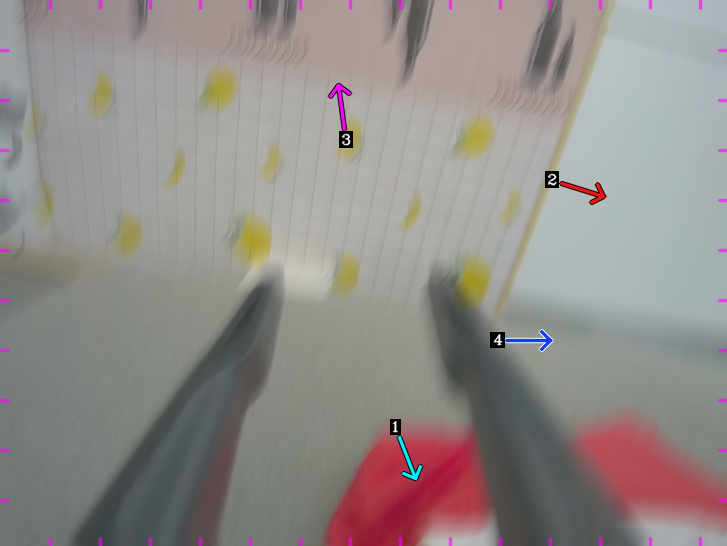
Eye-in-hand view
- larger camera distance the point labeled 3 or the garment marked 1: the point labeled 3
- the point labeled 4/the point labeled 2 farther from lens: the point labeled 2
